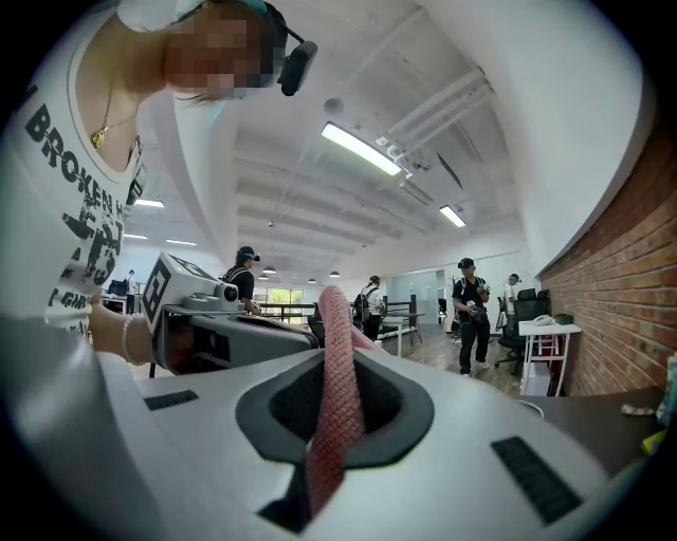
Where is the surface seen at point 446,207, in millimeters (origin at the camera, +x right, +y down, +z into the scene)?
(2278, -1305, 2948)

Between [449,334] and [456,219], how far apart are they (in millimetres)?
3551

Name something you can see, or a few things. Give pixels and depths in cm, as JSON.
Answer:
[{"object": "pink cloth", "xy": [336, 407], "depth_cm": 6.3}]

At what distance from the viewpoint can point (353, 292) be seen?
556.5 centimetres

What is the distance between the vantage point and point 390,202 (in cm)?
370.9

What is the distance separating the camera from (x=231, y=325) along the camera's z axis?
0.081 metres

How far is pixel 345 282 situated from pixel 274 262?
106.91 inches

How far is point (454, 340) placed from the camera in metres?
3.636

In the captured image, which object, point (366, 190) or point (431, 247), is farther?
point (431, 247)

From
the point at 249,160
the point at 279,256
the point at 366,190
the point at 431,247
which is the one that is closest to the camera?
the point at 249,160

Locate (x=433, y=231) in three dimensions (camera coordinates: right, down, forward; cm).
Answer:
(314.5, -123.3, 495.2)

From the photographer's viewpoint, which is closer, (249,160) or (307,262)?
(249,160)

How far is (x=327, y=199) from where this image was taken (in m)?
3.707

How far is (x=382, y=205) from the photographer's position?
3.706m

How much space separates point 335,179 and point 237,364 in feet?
11.095

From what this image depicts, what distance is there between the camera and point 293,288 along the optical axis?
5.453 metres

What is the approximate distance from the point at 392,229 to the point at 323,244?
2517mm

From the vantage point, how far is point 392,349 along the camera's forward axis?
3.566 m
